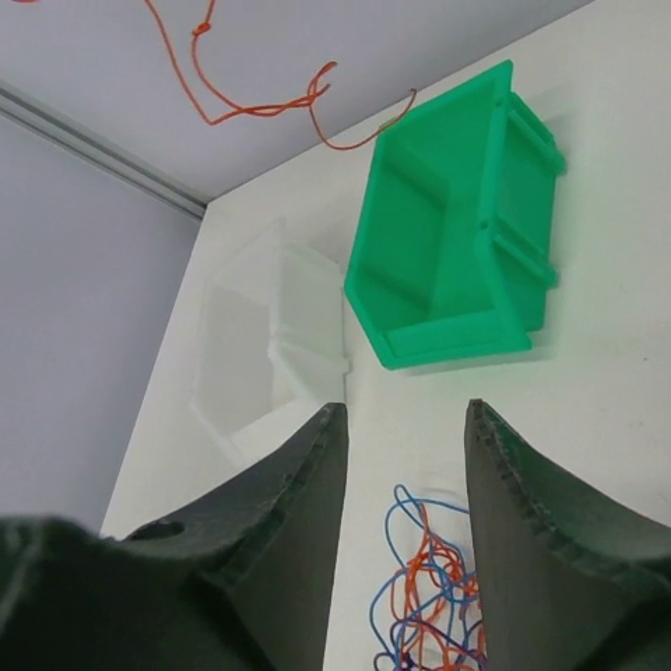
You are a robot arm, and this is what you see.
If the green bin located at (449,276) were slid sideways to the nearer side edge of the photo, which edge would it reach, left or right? Right.
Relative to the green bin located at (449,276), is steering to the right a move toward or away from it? Toward.
